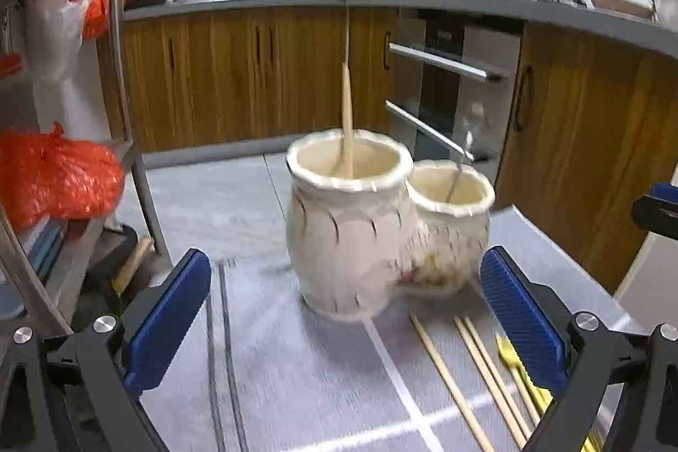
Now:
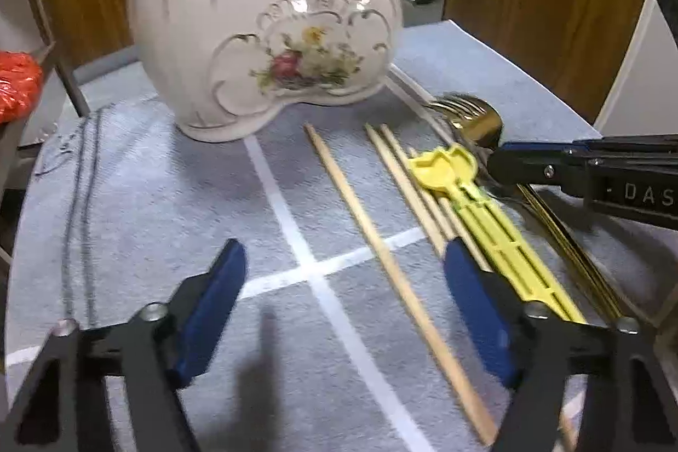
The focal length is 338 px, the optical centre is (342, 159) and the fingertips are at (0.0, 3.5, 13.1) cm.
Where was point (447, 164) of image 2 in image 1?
[514, 351]
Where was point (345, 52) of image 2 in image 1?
[450, 269]
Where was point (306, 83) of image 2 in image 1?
[416, 285]
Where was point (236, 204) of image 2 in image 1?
[364, 375]
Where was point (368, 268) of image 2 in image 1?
[457, 420]
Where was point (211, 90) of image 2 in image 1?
[354, 293]
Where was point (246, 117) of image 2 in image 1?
[370, 308]
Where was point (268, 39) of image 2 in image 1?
[401, 261]
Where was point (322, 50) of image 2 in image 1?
[435, 268]
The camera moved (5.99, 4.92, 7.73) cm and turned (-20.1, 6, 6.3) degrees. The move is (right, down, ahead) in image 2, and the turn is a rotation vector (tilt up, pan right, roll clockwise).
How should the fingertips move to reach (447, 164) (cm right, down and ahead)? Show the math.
Match in image 1: (514, 351)
Lens distortion: too large to triangulate
Estimated depth ≈ 17.9 cm
Right of the camera ≈ 5.7 cm
Down from the camera ≈ 0.2 cm
Offset = (right, down, depth) - fingertips = (5.7, 0.2, 17.9) - (0.0, 3.5, 13.1) = (5.7, -3.3, 4.8) cm
Would closing now pinch that exact spot? no
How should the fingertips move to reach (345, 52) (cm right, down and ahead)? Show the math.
Match in image 1: (450, 269)
Lens distortion: too large to triangulate
Estimated depth ≈ 19.2 cm
Right of the camera ≈ 0.2 cm
Down from the camera ≈ -6.3 cm
Offset = (right, down, depth) - fingertips = (0.2, -6.3, 19.2) - (0.0, 3.5, 13.1) = (0.2, -9.8, 6.1) cm
Would closing now pinch that exact spot? no
